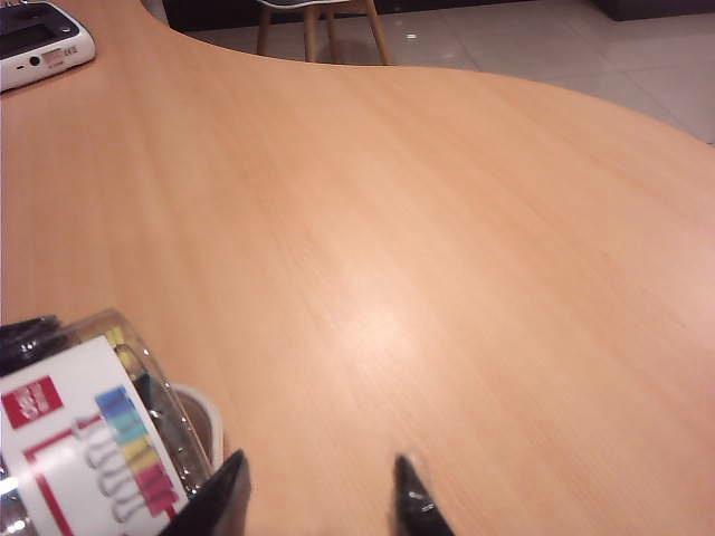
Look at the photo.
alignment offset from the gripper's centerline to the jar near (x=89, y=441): left: 7.6 cm; down: 4.7 cm
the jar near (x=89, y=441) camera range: 15.7 cm
